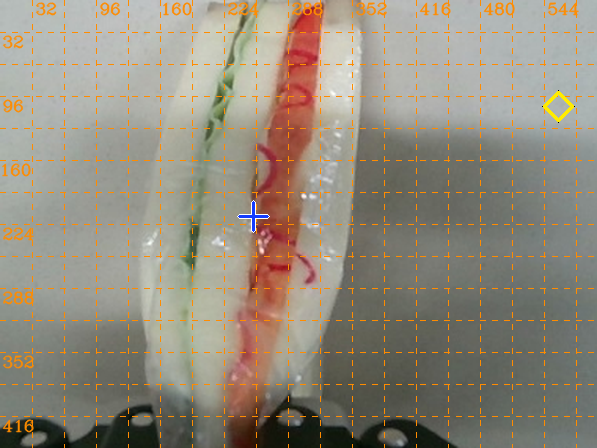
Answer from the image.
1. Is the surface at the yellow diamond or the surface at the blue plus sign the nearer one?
surface at the blue plus sign
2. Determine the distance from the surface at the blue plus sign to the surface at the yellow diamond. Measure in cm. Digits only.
12
